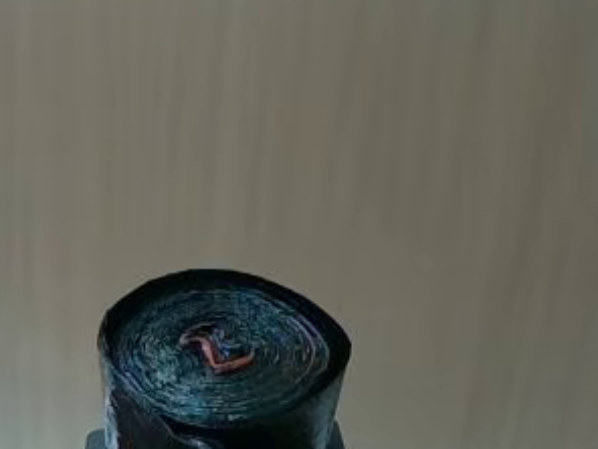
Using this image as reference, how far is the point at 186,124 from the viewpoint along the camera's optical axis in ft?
1.416

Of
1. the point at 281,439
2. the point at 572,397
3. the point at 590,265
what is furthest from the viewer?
the point at 572,397

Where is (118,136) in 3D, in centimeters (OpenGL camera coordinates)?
(-10.1, 4.9, -43.6)

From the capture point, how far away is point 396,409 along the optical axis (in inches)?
19.49

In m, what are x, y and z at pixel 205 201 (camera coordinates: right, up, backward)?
(-0.054, 0.013, -0.449)

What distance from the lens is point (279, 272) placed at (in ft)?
1.521

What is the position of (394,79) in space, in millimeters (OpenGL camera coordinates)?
(48, 75, -418)

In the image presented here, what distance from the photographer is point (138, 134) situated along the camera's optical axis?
1.426ft

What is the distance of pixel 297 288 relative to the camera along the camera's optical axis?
0.467 meters

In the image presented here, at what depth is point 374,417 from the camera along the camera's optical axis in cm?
49.8

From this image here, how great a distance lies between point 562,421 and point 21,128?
0.358 metres

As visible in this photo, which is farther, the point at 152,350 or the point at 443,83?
the point at 443,83

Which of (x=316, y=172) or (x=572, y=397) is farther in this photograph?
(x=572, y=397)

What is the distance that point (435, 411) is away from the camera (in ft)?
1.621

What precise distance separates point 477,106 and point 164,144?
16.7 centimetres

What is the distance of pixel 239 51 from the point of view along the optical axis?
415mm

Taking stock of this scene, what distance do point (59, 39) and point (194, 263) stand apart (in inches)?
5.85

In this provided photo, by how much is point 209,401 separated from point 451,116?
30.2 centimetres

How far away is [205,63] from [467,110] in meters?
0.138

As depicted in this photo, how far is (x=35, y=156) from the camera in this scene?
1.452 ft

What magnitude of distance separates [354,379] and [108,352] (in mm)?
345

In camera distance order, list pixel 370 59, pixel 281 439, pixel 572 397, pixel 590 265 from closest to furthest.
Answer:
pixel 281 439 → pixel 370 59 → pixel 590 265 → pixel 572 397

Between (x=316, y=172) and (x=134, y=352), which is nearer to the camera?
(x=134, y=352)
